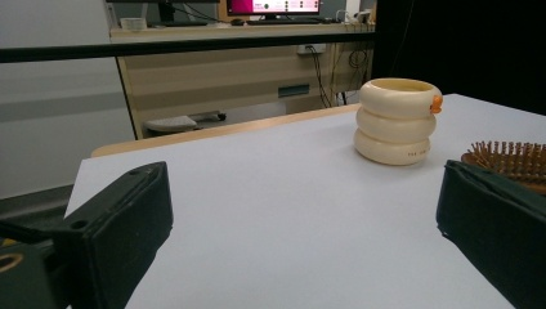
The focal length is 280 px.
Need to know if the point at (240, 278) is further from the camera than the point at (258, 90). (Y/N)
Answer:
N
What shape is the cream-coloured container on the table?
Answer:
It is round, with bulging sides like a stack of three rings.
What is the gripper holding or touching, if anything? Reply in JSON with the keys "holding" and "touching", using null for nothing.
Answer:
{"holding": null, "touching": null}
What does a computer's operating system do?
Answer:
It manages the computer's hardware and lets other programs run on it.
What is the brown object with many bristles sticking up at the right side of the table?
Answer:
a hairbrush
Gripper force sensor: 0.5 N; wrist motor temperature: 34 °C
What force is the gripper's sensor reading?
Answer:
The gripper force sensor reads 0.5 N.
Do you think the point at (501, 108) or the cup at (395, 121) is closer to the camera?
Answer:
The closer one is the cup at (395, 121).
